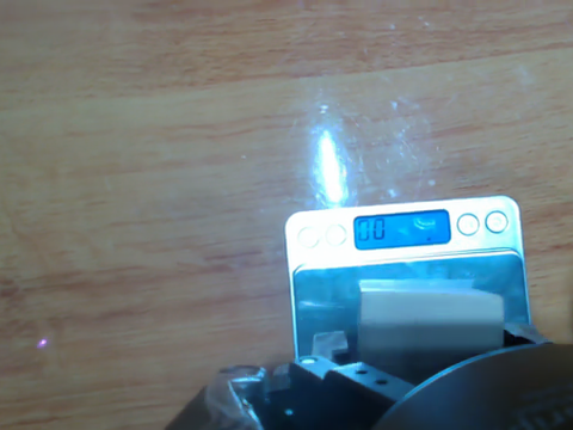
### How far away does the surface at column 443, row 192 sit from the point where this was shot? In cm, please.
26

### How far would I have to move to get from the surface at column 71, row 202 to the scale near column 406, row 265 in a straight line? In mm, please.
168

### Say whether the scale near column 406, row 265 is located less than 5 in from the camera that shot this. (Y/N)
N

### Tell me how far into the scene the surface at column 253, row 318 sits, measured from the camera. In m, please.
0.27

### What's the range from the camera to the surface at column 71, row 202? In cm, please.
28

